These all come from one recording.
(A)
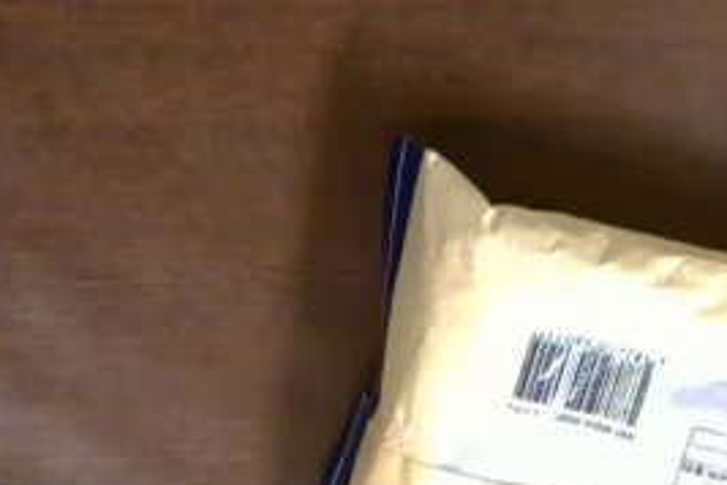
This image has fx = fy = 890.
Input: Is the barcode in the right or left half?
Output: right
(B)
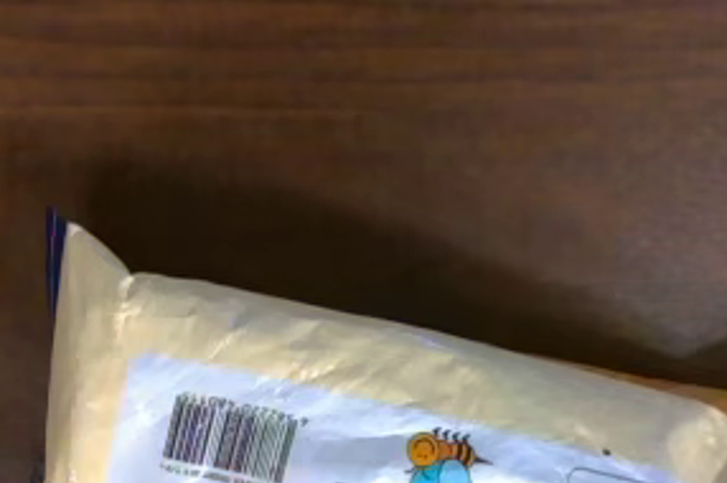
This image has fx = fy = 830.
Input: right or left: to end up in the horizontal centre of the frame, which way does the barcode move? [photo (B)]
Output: right
